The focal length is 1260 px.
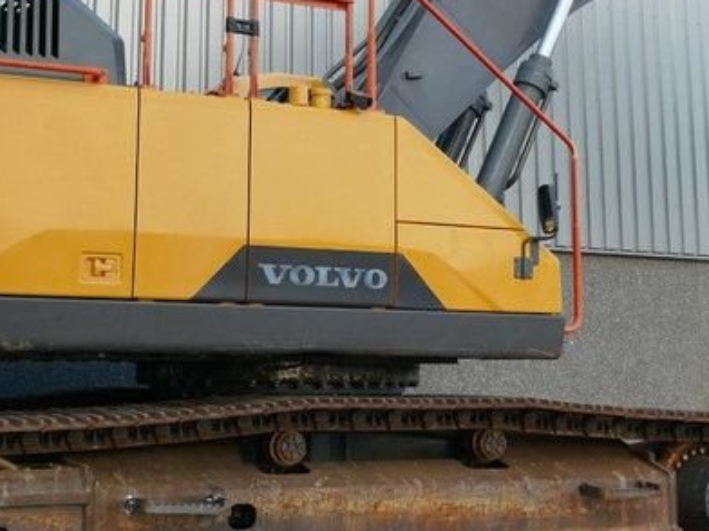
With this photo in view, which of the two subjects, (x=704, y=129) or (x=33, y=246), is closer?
(x=33, y=246)

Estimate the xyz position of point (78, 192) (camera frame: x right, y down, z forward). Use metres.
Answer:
(-1.17, -0.31, 5.31)

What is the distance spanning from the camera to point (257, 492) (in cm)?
575

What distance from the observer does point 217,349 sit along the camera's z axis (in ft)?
18.3

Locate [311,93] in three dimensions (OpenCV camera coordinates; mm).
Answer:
(-207, -839, 6071)

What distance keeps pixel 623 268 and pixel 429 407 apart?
5901mm

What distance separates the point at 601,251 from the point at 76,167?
23.0 ft

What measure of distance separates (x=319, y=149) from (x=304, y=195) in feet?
0.77

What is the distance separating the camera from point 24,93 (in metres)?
5.25

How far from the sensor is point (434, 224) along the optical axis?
6.04 metres

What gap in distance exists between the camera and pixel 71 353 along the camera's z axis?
5386mm

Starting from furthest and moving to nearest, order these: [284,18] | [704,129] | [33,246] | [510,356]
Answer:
[704,129]
[284,18]
[510,356]
[33,246]

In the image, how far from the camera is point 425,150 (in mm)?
6056

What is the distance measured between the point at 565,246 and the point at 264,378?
6010 millimetres

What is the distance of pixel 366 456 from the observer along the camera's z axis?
6374 mm

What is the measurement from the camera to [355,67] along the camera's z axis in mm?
6955

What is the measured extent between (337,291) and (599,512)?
6.18 ft

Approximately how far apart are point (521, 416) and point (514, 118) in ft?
5.47

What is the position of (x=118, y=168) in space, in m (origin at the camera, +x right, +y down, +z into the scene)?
(-1.01, -0.41, 5.36)

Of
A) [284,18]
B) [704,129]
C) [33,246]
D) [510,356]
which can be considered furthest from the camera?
[704,129]

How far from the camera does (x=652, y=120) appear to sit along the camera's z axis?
11966 mm

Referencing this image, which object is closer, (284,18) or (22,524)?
(22,524)

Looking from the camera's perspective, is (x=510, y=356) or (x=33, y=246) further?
(x=510, y=356)
